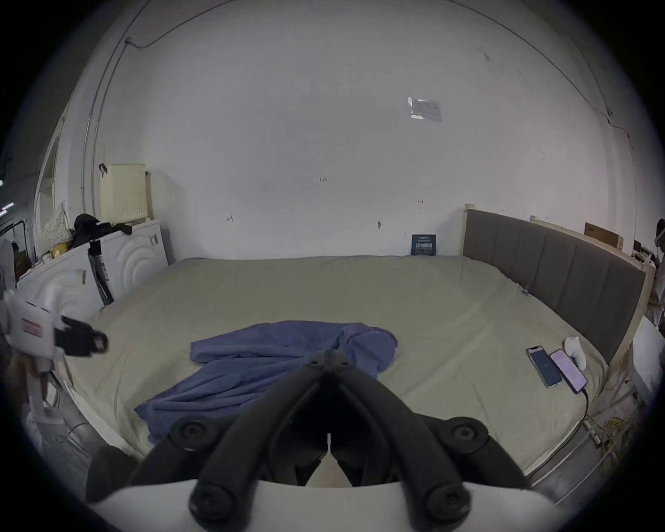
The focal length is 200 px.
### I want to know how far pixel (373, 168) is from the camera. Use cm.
Approximately 107.0cm.

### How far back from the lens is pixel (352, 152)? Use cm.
About 104.2cm from the camera.

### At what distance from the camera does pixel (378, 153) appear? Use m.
It's roughly 1.040m from the lens.

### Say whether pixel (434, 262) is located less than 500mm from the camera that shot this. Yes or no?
no

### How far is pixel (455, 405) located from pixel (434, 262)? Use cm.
The distance is about 84.2cm.

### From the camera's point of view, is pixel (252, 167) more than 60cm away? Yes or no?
yes

